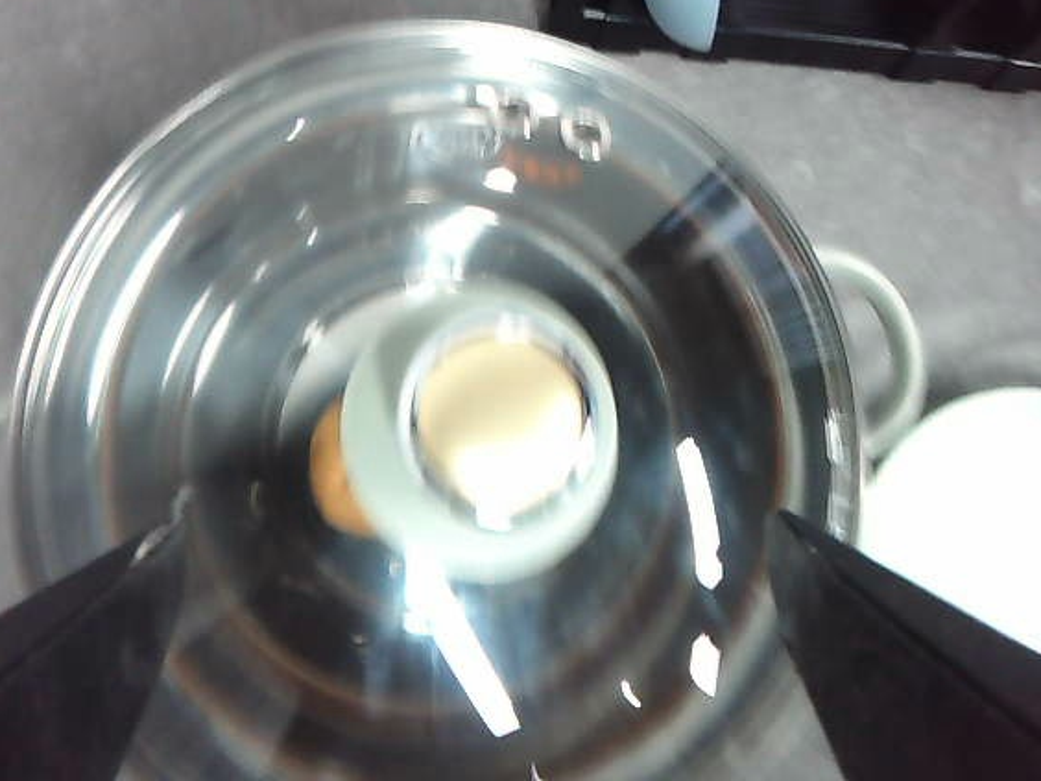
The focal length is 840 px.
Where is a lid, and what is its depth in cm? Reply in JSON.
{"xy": [475, 355], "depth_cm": 18.9}
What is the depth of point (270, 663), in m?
0.303
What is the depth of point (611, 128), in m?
0.264
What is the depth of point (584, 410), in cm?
19.1
